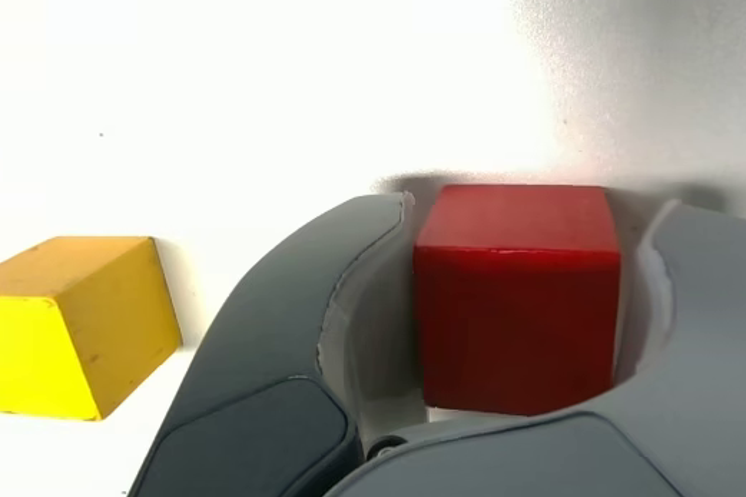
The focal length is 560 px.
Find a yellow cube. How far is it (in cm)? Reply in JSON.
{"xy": [62, 322], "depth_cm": 14.3}
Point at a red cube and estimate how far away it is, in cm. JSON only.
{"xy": [517, 295], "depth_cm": 11.2}
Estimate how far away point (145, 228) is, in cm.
17.5
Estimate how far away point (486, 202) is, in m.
0.132
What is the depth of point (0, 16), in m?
0.156
